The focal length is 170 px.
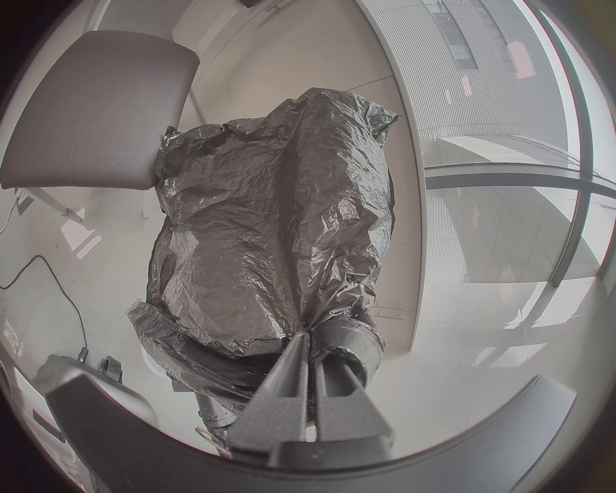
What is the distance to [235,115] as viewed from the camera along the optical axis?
18.08 inches

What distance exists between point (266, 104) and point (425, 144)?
0.736 metres

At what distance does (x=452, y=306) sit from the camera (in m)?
0.889

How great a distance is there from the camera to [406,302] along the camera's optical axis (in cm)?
61.5

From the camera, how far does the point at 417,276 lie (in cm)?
51.9

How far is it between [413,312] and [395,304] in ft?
0.315

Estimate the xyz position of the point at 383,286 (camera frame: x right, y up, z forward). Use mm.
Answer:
(306, -161, 629)

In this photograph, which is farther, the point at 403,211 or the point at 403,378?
the point at 403,378

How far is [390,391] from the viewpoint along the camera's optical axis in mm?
667

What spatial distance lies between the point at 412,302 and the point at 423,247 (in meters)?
0.298

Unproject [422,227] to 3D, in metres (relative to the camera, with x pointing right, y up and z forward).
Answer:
(0.315, 0.053, 0.400)

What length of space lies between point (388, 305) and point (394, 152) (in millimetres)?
616

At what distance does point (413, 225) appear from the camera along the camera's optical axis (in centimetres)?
42.1

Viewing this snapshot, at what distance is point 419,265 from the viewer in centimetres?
49.1

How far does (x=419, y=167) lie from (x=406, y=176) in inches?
1.85

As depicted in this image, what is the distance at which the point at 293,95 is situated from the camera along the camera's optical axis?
1.146 ft

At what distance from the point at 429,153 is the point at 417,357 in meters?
1.112

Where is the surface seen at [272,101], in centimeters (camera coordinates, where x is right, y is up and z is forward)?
(-10.3, 42.3, 38.1)

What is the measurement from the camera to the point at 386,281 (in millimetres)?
605
